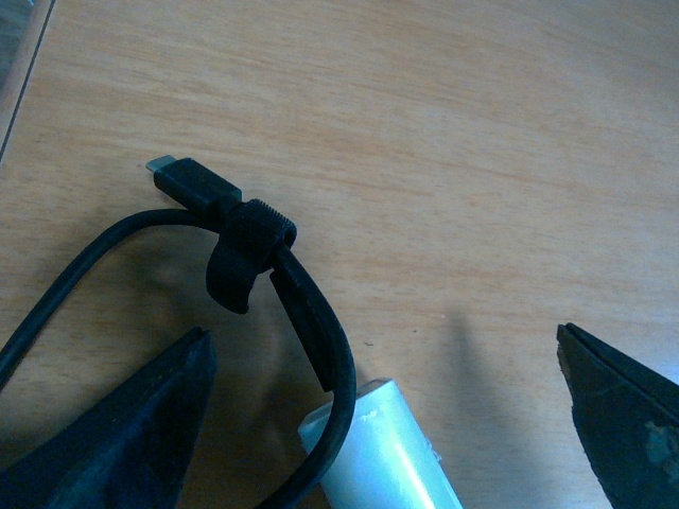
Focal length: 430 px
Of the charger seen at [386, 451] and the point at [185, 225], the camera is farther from the point at [185, 225].
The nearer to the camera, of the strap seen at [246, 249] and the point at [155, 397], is the point at [155, 397].
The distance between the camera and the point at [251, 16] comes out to 18 centimeters.
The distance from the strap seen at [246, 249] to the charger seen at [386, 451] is 6 centimeters.
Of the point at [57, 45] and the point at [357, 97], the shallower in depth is the point at [57, 45].
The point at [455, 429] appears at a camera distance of 13 centimeters.
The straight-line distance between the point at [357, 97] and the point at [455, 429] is 13 centimeters.
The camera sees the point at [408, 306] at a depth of 14 centimeters.
